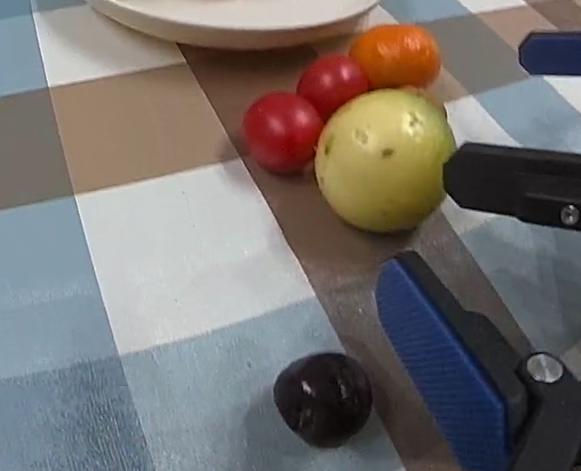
Work out how far point 52,215 is from the camera's viewpoint.
a: 17.7 cm
b: 7.9 cm
c: 11.9 cm
d: 5.3 cm
Answer: a
What's the distance to point 30,202 from the camera position?
a: 17.8 cm
b: 39.0 cm
Answer: a
Measure how far point 477,191 and point 52,215 are from each other.
a: 14.0 cm
b: 9.4 cm
c: 20.9 cm
d: 31.1 cm
Answer: a
depth from camera for point 196,289
a: 17.4 cm
b: 8.8 cm
c: 4.5 cm
Answer: a
What distance is point 180,321 from the camera at?
a: 16.6 cm
b: 24.8 cm
Answer: a
